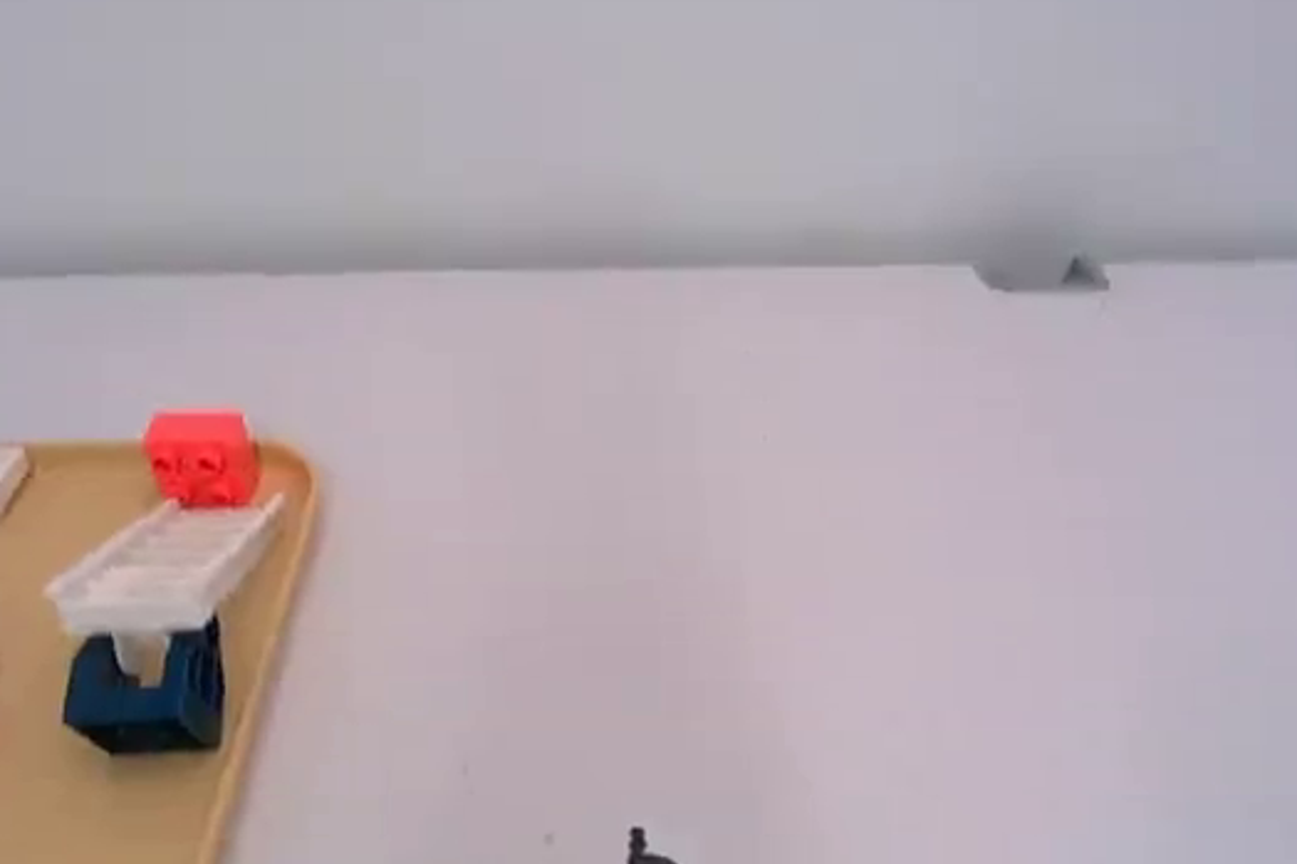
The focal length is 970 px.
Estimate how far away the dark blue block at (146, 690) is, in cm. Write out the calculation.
Physical span ≈ 4.2 cm
Edge pixels: (66, 698), (224, 684)
Span in the image = √((224 - 66)² + (698 - 684)²) = 159 px
Distance = focal length × physical span / span in the image = 970 × 4.2 / 159 = 25.6 cm
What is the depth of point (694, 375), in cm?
44.3
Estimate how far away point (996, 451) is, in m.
0.400
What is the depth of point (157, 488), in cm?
37.6
